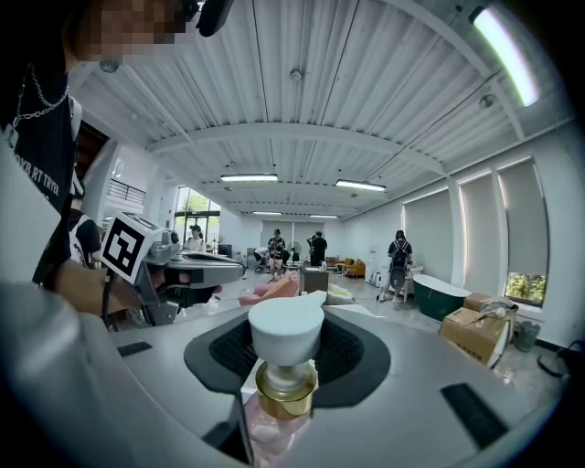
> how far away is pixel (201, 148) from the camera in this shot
2.0 m.
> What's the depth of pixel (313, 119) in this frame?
1.5 m.
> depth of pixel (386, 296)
3.0 m.
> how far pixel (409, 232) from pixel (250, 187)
4.6 m.
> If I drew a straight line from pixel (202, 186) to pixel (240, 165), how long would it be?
1.6 m.
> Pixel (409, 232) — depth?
3.1 m.
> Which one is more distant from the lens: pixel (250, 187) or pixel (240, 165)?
Pixel (250, 187).
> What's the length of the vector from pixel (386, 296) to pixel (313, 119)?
4.1 m.
